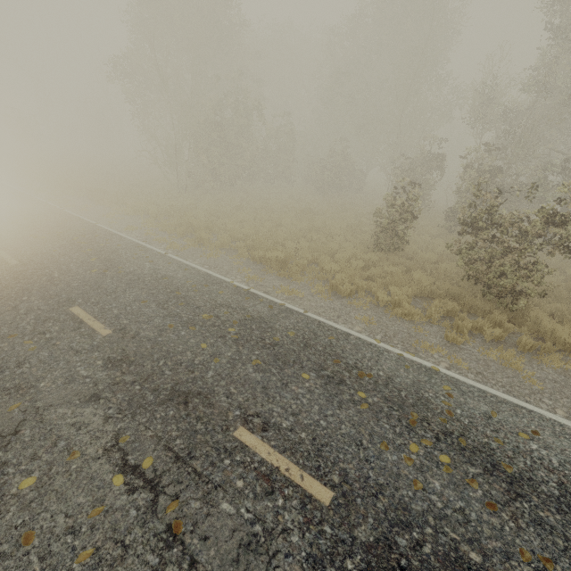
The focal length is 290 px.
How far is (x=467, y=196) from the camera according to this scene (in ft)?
49.6

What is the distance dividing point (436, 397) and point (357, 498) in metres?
2.53

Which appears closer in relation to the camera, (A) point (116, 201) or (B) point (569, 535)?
(B) point (569, 535)

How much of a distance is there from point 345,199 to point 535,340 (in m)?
17.3

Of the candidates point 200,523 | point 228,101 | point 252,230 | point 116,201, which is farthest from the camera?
point 228,101

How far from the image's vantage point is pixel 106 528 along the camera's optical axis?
300cm

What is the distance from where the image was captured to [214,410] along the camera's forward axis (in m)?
4.36

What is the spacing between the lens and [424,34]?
2230cm

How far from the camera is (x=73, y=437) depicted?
12.5 ft

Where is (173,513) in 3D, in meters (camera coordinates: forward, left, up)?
(3.16, 1.24, -2.52)

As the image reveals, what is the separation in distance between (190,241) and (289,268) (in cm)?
469

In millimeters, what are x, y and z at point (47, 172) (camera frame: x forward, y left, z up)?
(21375, 17801, 8450)

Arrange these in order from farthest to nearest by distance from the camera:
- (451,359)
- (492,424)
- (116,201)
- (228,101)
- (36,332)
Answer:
(228,101) > (116,201) > (451,359) > (36,332) > (492,424)

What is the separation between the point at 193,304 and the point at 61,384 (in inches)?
120

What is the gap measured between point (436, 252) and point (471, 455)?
10536 mm

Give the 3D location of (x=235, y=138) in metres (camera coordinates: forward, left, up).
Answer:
(21.44, 3.79, 11.02)

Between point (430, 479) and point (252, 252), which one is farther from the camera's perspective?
point (252, 252)

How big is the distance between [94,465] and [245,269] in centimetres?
683

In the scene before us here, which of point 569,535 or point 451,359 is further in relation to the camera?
point 451,359

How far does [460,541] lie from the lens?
316 cm

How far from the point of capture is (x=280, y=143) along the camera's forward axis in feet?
78.1

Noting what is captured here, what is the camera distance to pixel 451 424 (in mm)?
4586

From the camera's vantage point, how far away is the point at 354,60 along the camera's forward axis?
24.2m
